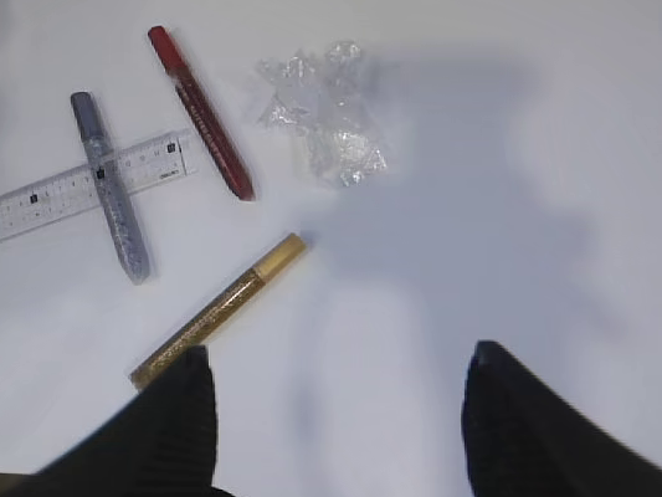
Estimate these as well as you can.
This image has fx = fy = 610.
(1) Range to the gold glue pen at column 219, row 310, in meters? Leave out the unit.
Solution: 0.361
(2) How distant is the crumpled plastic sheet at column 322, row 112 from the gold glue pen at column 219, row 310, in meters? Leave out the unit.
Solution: 0.136
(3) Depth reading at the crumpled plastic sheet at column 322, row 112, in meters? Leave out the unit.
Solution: 0.378
